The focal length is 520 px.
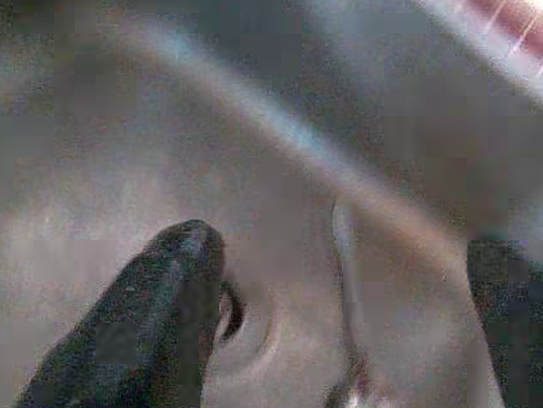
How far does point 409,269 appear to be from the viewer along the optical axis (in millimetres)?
346

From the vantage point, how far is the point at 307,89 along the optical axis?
1.084 ft

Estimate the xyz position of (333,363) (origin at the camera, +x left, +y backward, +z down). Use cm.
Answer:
(-3.5, -29.5, 9.1)

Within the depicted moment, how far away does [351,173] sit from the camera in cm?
34.8

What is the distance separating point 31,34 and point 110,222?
0.125 meters

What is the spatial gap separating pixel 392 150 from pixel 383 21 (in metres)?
0.079

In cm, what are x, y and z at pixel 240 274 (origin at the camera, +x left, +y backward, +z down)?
(1.8, -30.8, 4.1)

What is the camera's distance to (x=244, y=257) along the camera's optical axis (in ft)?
1.032

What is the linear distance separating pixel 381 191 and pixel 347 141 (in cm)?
4.1

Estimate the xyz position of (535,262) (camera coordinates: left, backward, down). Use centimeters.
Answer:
(-4.1, -7.7, 0.9)

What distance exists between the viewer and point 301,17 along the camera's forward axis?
1.003 ft

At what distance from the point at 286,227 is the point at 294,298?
4.9 cm

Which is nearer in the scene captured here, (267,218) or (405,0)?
(405,0)

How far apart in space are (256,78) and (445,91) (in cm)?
12.3

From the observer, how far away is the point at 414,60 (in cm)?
28.7

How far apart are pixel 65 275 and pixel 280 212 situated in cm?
13.5

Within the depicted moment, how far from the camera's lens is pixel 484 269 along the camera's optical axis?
9.5cm

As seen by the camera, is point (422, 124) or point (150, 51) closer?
point (422, 124)

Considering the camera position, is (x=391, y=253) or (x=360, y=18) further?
(x=391, y=253)

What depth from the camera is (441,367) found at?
0.317 metres

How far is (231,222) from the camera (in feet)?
1.063
